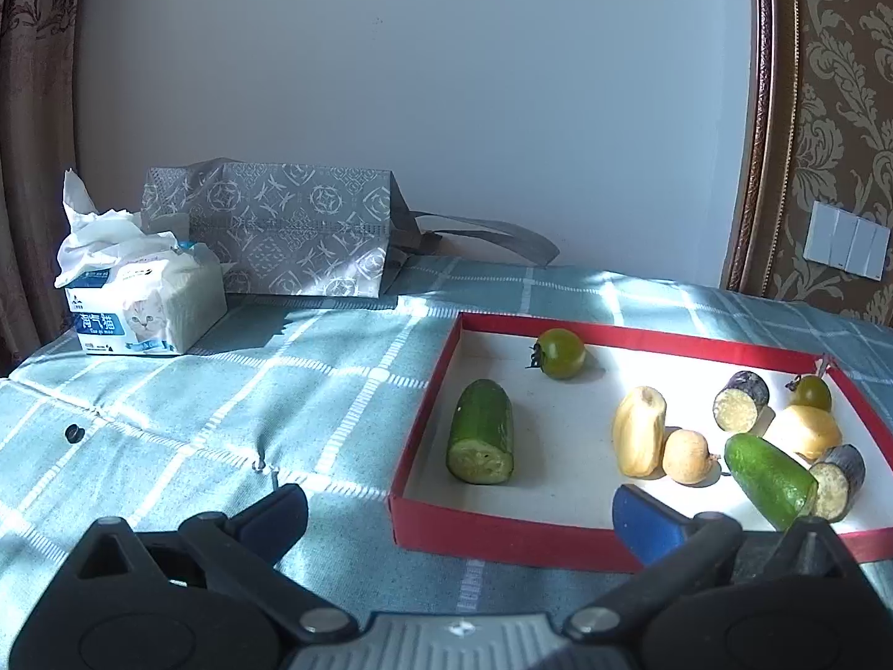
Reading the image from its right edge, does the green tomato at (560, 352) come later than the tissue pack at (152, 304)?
No

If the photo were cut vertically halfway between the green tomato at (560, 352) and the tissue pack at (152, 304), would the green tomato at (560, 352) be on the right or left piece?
Right

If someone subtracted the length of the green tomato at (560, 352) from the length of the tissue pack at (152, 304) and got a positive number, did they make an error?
No

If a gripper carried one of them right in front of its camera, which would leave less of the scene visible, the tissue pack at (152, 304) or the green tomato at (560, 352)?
The tissue pack

